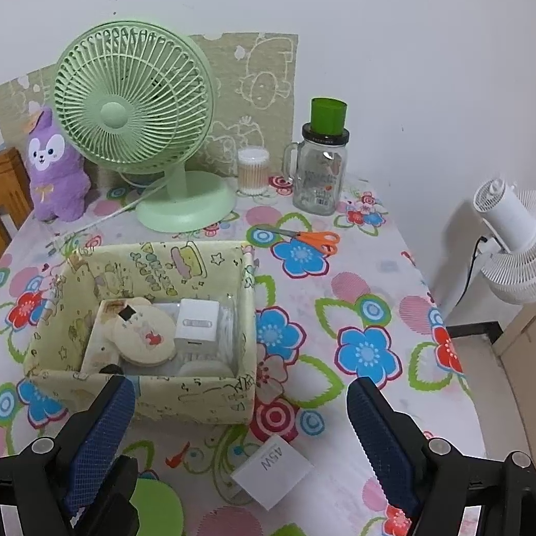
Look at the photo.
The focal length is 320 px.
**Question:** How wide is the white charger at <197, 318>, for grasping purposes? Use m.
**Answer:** 0.038 m or so.

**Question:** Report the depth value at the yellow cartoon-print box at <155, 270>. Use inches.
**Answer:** 13.2 in.

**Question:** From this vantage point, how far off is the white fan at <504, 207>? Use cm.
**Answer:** Looks like 44.6 cm.

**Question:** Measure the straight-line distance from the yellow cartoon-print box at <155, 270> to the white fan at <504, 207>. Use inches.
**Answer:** About 25.2 in.

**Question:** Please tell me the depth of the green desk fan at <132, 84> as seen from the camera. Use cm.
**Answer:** Looks like 26.6 cm.

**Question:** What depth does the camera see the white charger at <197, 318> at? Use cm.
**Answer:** Roughly 29.4 cm.

